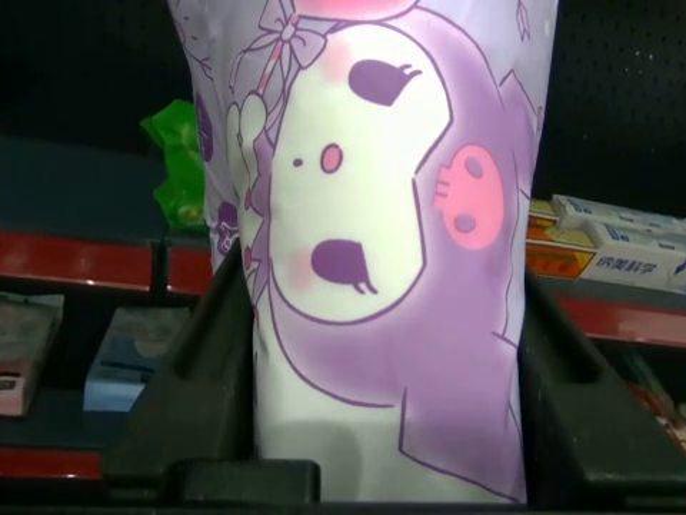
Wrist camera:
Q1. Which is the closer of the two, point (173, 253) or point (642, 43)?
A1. Point (173, 253) is nearer.

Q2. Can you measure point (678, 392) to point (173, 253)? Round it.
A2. Around 43 inches, point to point.

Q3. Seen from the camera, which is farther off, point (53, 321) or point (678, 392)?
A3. It's point (678, 392).

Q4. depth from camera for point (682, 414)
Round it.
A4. About 38 inches.

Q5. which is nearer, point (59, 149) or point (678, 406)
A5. The nearer one is point (59, 149).

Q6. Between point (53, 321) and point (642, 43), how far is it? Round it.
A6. They're about 38 inches apart.

